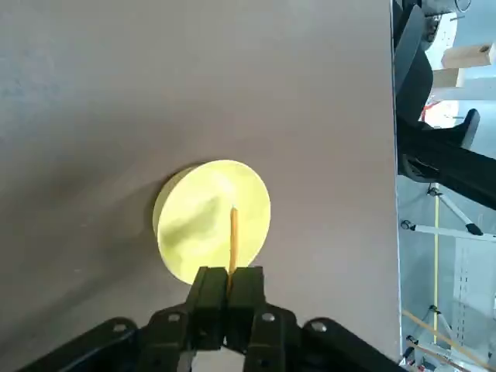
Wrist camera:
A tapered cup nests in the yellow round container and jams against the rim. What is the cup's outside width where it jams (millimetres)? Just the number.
109

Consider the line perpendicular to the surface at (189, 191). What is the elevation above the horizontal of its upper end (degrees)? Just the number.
75

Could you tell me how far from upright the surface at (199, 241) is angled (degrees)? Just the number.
78

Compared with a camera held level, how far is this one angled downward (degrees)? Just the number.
51

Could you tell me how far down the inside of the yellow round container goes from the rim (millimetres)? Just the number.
42

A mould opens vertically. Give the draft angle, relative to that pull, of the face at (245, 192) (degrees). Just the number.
20

